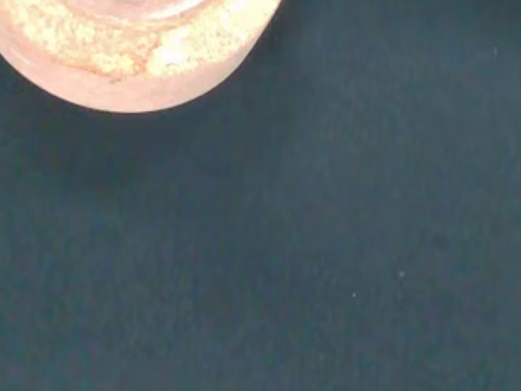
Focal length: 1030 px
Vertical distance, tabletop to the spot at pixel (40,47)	2.5cm
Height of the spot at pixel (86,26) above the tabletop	2.7cm
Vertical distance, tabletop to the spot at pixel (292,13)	0.0cm
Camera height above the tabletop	25.8cm
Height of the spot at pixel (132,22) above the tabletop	2.8cm
